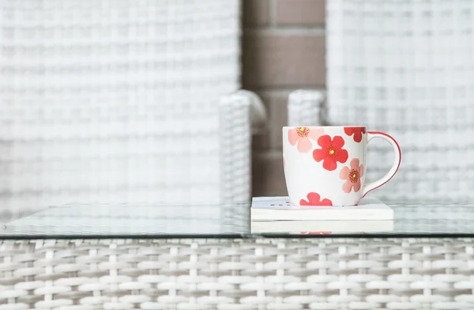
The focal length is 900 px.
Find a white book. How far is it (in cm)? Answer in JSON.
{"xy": [318, 212], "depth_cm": 89.2}
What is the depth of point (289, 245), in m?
0.818
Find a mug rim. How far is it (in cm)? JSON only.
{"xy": [325, 126], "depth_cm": 93.7}
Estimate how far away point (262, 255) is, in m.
0.820
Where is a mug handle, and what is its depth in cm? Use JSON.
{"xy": [393, 166], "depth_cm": 100.3}
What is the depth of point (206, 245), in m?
0.817
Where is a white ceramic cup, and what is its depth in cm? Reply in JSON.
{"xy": [330, 164], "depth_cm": 94.1}
